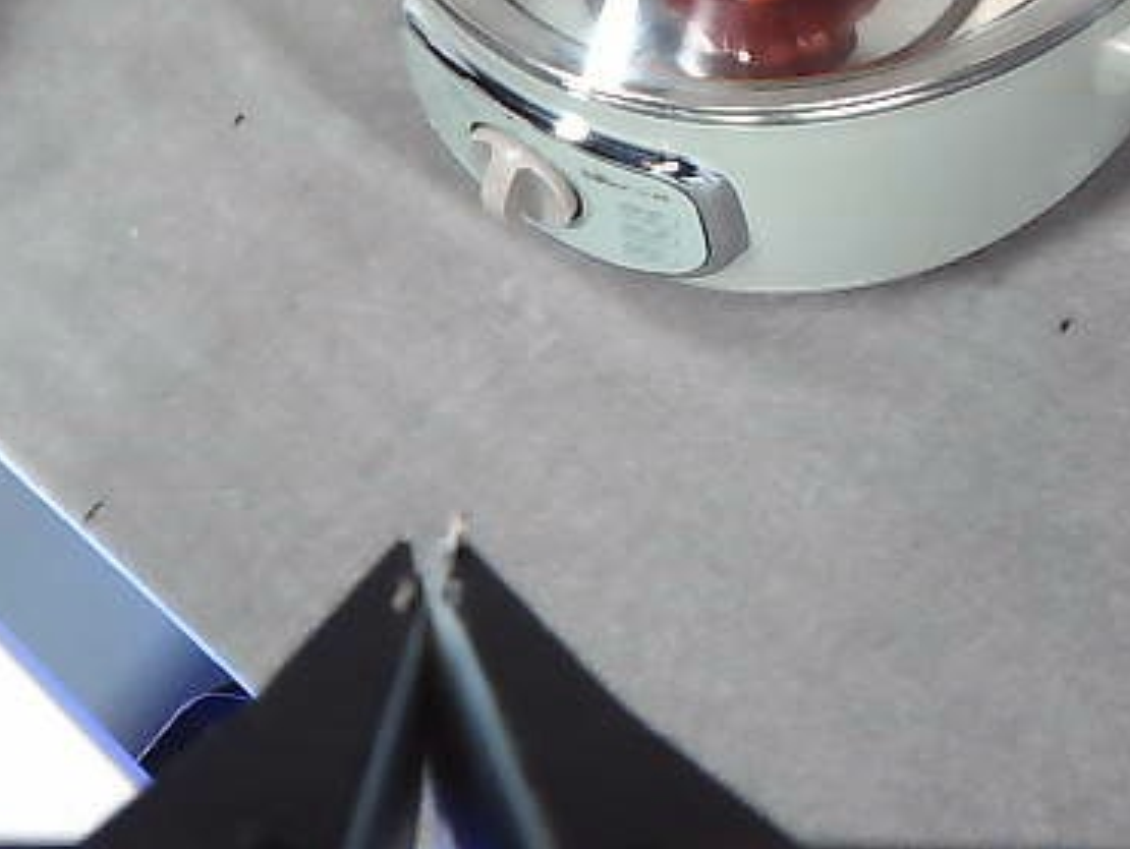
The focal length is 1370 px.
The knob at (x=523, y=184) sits 393mm from the camera.
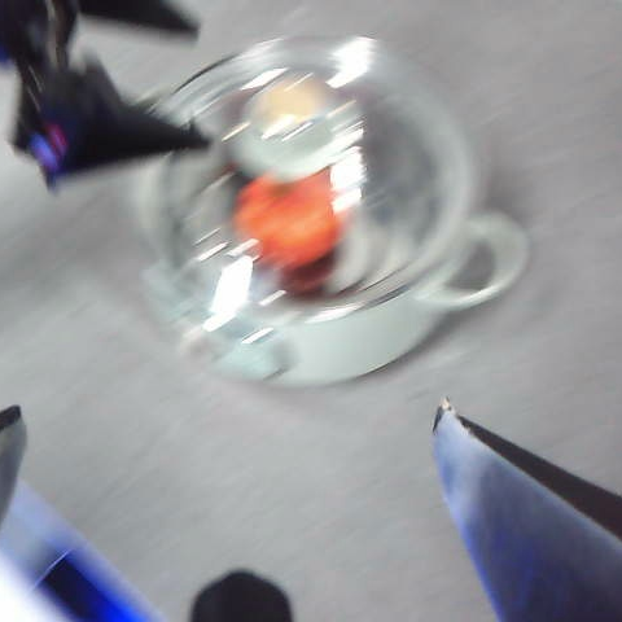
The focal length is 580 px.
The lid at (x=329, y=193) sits 432mm from the camera.
